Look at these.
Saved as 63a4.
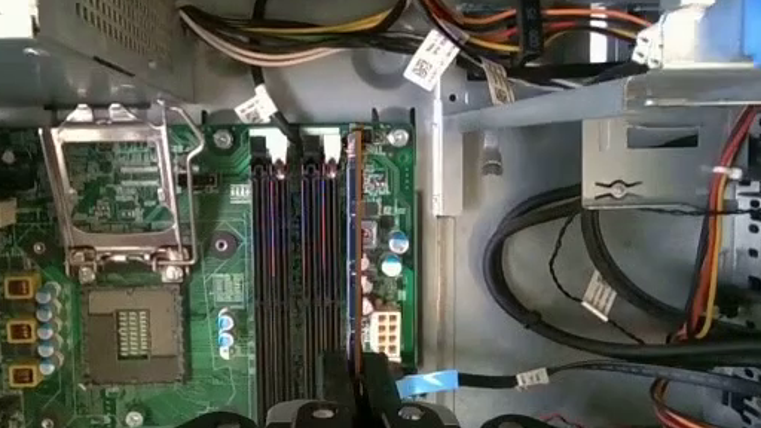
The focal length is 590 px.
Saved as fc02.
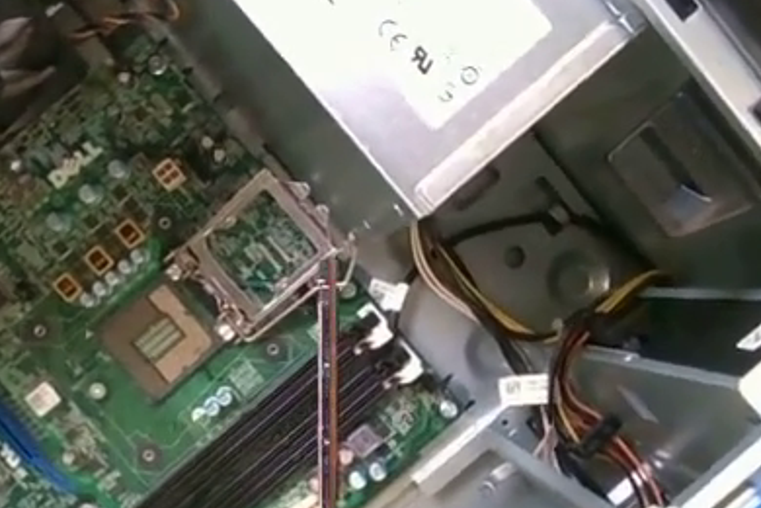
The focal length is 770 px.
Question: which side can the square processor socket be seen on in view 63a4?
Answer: Left

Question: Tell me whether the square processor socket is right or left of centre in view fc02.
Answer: Left

